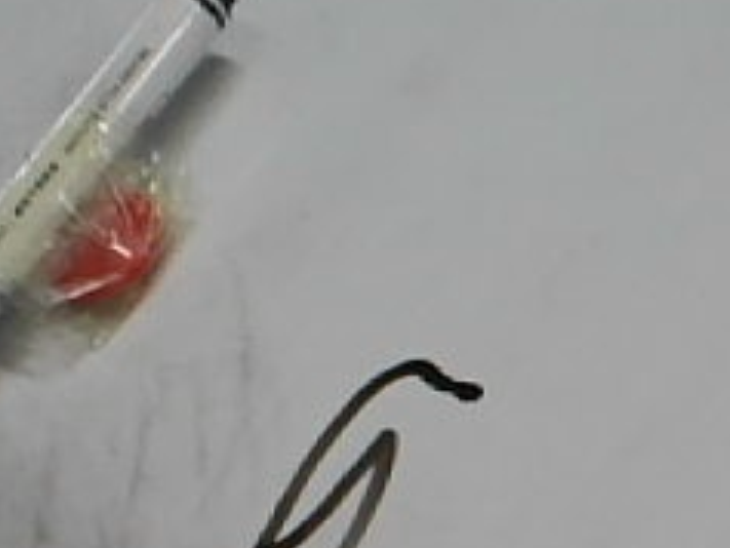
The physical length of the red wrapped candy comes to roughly three centimetres.
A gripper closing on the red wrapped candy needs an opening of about two centimetres.
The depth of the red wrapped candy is thirty-four centimetres.
